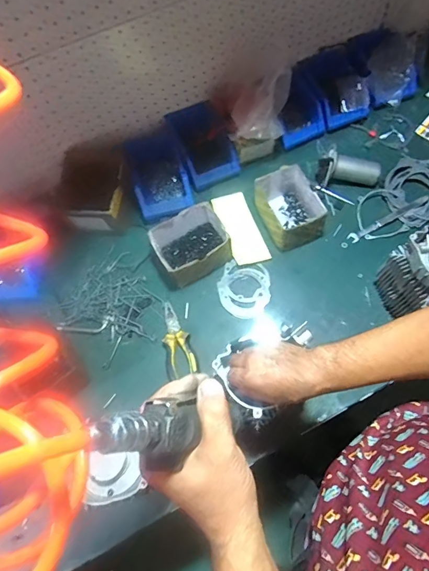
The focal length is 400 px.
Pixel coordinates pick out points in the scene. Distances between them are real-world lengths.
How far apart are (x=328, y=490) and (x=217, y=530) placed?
0.15 meters

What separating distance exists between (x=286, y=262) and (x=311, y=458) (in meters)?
0.71

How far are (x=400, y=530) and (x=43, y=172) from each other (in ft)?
3.03

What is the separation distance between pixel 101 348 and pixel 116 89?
533 mm

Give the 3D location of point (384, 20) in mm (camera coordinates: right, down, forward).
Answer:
(435, -675, 981)

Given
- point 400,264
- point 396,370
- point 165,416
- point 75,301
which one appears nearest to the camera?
point 165,416

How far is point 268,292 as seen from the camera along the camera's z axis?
848 millimetres

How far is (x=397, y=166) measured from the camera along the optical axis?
0.92m

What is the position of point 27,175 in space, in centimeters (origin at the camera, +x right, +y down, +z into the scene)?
(-40.6, -24.1, 90.6)

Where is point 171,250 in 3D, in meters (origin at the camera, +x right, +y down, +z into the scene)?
(-0.094, -0.077, 0.892)

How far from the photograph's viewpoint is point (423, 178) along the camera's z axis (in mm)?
902

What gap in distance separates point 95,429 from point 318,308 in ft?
2.19

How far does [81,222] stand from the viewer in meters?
0.89

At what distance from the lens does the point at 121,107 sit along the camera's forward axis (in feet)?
2.85

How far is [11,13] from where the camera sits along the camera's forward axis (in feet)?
2.12

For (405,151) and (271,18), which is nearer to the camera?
(271,18)

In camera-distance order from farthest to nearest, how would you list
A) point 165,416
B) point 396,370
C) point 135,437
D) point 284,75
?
point 284,75, point 396,370, point 165,416, point 135,437

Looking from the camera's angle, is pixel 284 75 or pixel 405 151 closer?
pixel 284 75

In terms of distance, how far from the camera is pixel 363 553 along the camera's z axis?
290mm

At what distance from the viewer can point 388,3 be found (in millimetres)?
981

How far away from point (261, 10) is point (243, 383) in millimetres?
744

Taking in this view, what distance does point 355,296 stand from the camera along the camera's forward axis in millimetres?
836

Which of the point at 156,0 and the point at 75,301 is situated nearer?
the point at 156,0
